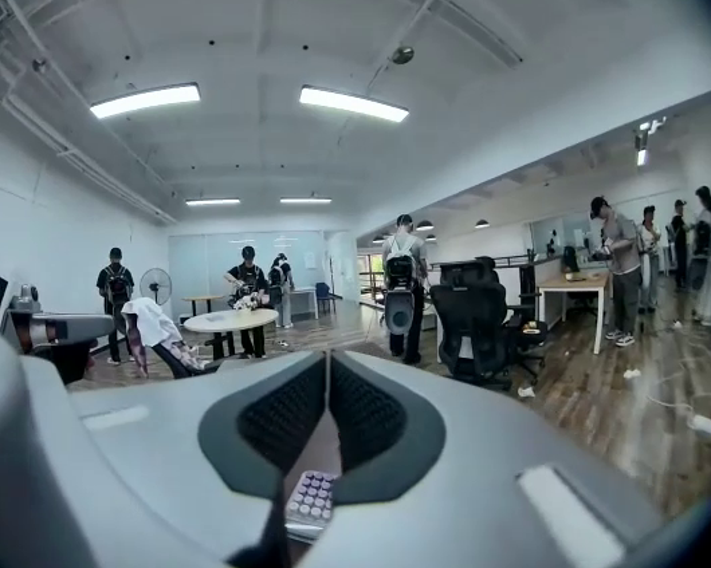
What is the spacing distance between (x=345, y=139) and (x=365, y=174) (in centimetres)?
171.7

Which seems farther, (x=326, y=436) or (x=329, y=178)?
(x=329, y=178)

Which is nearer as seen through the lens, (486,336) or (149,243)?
(486,336)

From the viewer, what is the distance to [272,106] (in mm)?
2170

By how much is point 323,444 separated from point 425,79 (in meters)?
3.570

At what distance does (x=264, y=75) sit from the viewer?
1578mm

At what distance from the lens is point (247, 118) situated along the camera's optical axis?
7.496 ft

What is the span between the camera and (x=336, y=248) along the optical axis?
5914 mm

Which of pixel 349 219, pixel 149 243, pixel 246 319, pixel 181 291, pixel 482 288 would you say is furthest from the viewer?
pixel 349 219

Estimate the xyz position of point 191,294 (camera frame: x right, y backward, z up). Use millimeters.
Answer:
(-4030, -4105, -367)

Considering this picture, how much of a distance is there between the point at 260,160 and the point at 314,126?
61.17 inches

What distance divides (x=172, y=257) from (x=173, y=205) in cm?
141.3

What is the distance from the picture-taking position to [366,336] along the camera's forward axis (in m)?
3.435

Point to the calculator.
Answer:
(309, 497)

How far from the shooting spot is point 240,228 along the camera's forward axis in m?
4.581

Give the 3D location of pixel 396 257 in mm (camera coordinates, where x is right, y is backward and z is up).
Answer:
(432, -2113, 269)

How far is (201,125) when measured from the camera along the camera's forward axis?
2110 millimetres

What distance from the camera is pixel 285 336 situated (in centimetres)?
349.5
